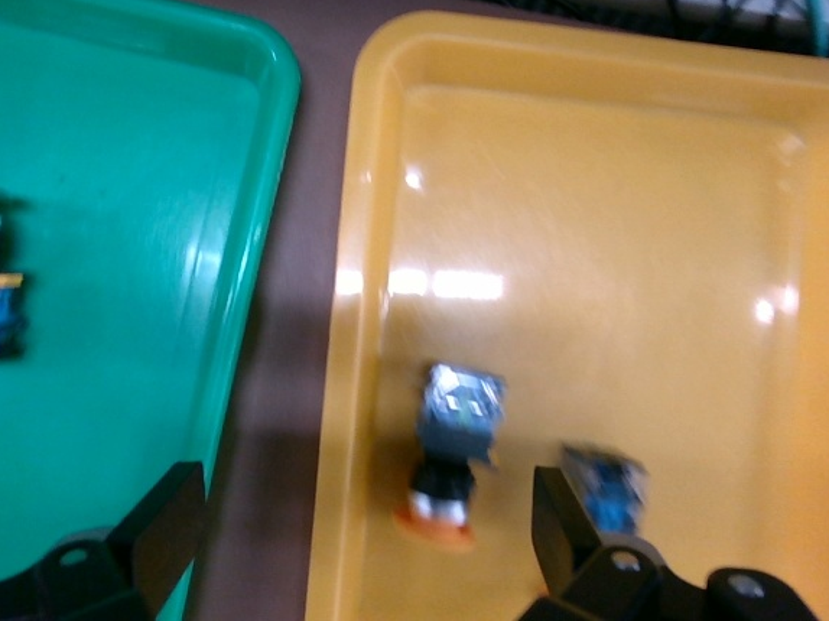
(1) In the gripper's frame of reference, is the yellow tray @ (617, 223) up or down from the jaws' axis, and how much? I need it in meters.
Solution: Up by 0.073 m.
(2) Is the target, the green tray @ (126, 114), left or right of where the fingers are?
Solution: Left.
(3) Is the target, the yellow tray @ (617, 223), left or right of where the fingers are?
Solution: Right.
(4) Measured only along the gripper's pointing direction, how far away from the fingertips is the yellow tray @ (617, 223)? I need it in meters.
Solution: 0.137 m.
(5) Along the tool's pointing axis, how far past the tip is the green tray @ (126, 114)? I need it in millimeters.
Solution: 127 mm.
